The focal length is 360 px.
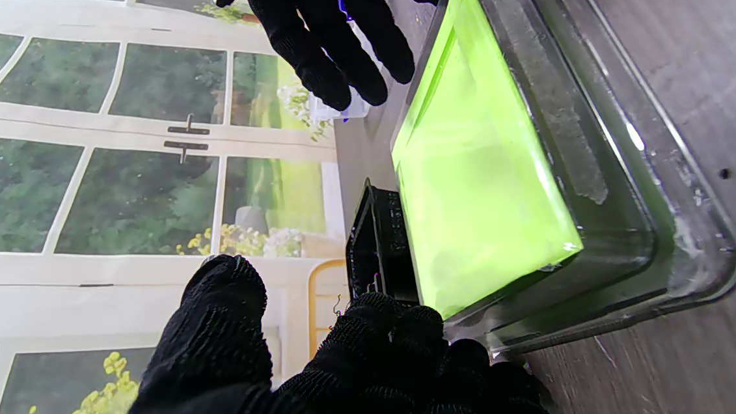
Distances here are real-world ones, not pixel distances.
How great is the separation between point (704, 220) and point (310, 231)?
0.552 m

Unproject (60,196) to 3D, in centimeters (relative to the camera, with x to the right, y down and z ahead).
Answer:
(-44.9, -1.5, 51.0)

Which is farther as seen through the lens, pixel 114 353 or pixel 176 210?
pixel 176 210

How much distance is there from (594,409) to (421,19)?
0.796 ft

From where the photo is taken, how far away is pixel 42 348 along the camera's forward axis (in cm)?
40.3

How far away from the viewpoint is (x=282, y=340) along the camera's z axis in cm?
49.2

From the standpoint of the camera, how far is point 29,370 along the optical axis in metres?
0.390

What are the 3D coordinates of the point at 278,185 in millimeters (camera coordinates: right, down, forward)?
(-159, -38, 636)

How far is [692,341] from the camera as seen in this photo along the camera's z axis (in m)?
0.082

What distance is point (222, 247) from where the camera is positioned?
54.0cm

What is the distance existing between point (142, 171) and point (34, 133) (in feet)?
0.583

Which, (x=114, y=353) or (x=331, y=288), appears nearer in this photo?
(x=114, y=353)

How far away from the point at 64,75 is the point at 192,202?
0.373m

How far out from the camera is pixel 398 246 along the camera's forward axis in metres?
0.249

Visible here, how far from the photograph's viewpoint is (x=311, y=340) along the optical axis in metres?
0.506

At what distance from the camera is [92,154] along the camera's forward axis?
0.569 m

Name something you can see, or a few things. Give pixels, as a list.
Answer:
- green lid [477, 167]

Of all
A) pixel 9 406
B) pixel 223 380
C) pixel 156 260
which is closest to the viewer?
pixel 223 380
